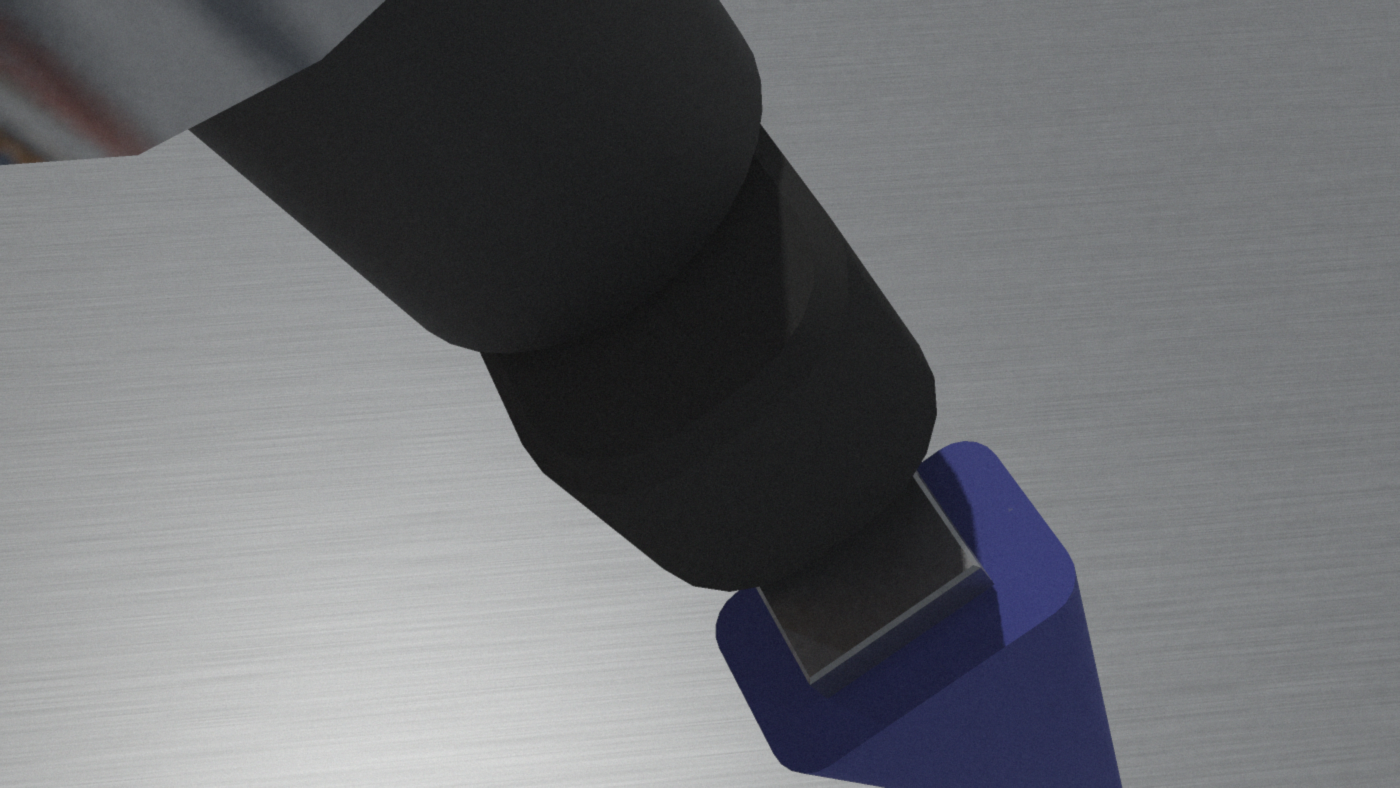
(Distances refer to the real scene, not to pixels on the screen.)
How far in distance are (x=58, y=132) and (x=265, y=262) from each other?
831mm

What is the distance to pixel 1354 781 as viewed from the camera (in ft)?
1.91

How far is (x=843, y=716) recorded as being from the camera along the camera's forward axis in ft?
0.56

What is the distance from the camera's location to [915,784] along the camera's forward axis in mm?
192

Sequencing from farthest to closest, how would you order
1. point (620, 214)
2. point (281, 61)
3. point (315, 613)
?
1. point (315, 613)
2. point (620, 214)
3. point (281, 61)

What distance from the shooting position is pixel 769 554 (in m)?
0.17

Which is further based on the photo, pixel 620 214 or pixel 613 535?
pixel 613 535

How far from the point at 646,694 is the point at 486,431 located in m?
0.20

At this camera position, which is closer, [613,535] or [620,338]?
[620,338]

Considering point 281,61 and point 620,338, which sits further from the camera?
point 620,338

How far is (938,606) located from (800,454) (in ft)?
0.08

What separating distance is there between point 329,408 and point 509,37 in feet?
2.25

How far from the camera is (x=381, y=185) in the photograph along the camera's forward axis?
13.7 cm

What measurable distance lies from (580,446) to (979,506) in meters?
0.05

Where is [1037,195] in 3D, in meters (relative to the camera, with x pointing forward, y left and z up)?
(0.962, -0.213, 0.125)

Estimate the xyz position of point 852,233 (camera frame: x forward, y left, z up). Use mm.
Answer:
(928, -93, 98)

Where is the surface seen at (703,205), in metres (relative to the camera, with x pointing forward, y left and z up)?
(0.154, 0.000, 0.019)

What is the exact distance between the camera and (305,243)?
0.93 m

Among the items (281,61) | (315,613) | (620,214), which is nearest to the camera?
(281,61)

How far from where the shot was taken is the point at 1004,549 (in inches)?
6.72

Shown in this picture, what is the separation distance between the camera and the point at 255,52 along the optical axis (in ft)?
0.35

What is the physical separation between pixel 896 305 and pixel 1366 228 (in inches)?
11.88

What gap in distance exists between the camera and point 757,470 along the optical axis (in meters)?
0.15
